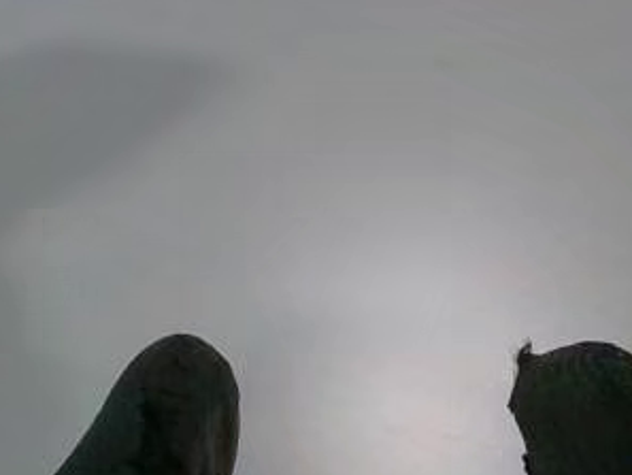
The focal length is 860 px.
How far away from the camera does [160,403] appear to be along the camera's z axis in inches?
3.06

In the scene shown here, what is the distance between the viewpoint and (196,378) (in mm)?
85

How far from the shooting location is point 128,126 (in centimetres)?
24.5

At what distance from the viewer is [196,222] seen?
0.22 meters

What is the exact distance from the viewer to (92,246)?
219mm

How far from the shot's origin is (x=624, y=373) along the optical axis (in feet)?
0.23

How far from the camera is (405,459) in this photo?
17.0 cm
